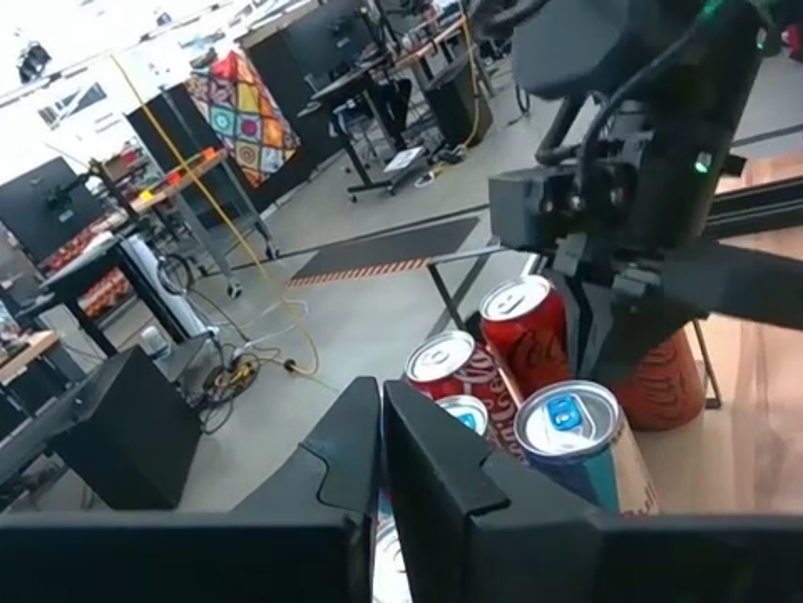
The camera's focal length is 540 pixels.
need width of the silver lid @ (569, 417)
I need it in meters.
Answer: 0.05
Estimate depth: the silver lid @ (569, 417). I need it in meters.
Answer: 0.27
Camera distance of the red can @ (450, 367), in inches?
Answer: 15
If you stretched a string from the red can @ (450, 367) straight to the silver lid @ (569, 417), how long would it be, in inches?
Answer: 4
